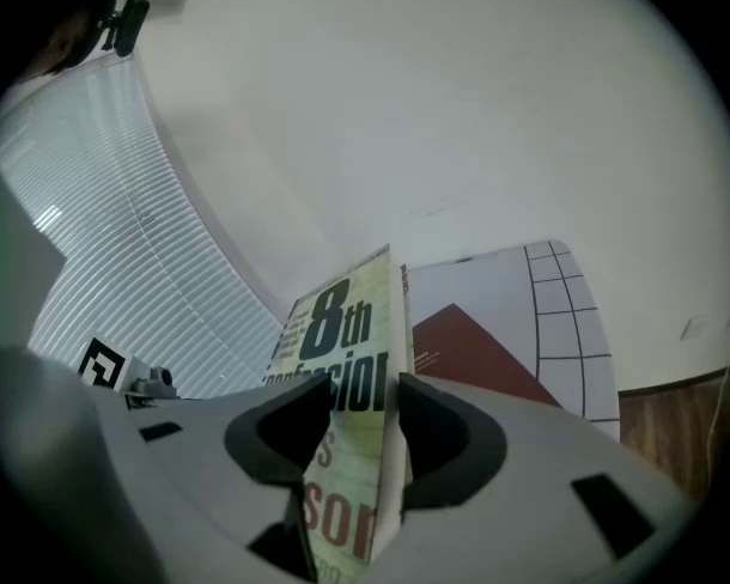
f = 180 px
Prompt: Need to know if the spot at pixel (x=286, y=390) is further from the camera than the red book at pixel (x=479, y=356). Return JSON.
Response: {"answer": false}

